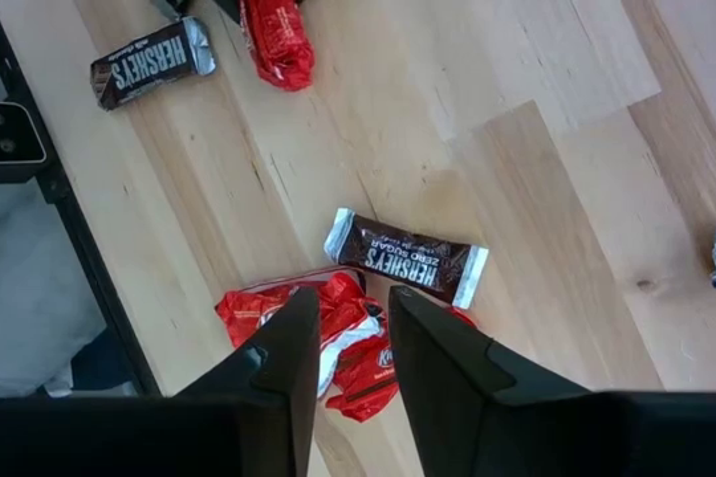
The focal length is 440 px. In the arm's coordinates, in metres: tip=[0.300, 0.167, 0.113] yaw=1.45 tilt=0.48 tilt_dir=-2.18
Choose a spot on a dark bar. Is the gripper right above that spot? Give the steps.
Dark bar: at (411, 259)
Where the gripper would land: (440, 246)
Error right in the picture ≈ -0.012 m
Error up in the picture ≈ -0.006 m
Picture right, in the arm's axes = (cos(yaw), sin(yaw)) = (cos(1.45), sin(1.45)) = (0.121, 0.993)
Picture up, in the arm's axes = (-sin(yaw), cos(yaw)) = (-0.993, 0.121)
Move = error right × picture right + error up × picture up = -0.012 × (0.121, 0.993) + (-0.006) × (-0.993, 0.121) = (0.005, -0.013) m
Target = tip + move = (0.300, 0.167) + (0.005, -0.013) = (0.305, 0.154) m
Distance to move = √(0.005² + (-0.013)²) = 0.014 m
Lined up (within 0.02 m)? 0.014 < 0.02, so yes
